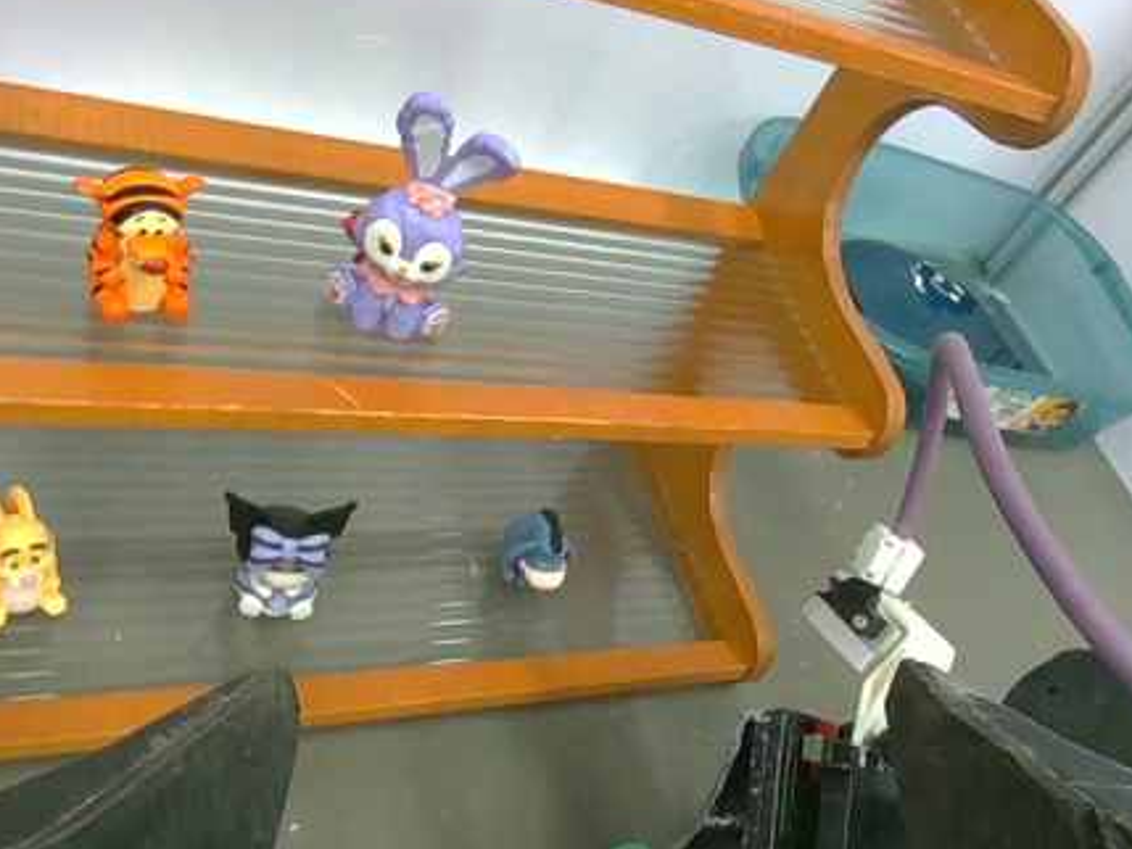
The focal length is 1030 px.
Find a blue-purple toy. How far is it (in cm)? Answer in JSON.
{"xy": [534, 544], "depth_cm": 47.4}
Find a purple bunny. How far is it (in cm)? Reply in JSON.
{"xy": [405, 233], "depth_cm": 32.8}
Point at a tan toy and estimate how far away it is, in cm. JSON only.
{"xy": [19, 549], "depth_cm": 36.7}
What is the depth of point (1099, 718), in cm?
26.4
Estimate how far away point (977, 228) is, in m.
0.891
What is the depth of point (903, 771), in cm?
14.2
